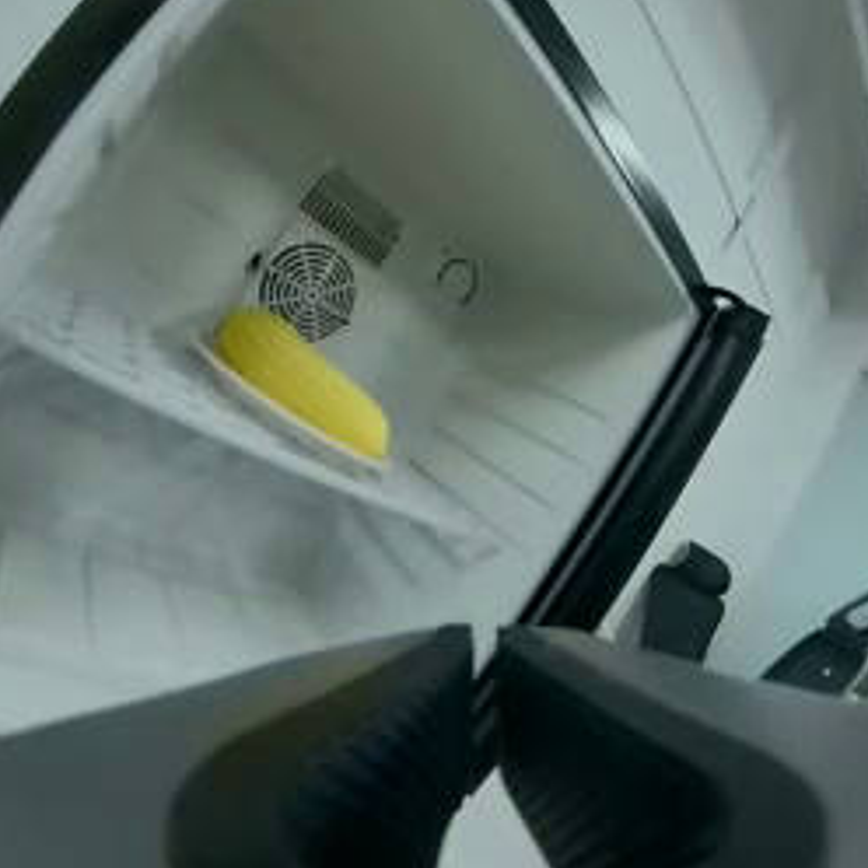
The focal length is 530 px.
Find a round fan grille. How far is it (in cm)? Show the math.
Position in the image: (309, 281)
Endpoints: (278, 253), (345, 320)
Apparent span = sqrt((345 - 278)**2 + (320 - 253)**2) = 95 px
Physical span ~ 7.5 cm
Distance = focal length * physical span / apparent span = 530 * 7.5 / 95 = 41.8 cm
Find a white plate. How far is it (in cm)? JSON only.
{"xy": [278, 418], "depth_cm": 27.5}
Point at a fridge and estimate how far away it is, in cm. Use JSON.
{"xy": [320, 106], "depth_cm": 36.4}
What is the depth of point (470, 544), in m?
0.414
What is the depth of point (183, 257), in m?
0.341
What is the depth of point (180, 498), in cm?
38.7
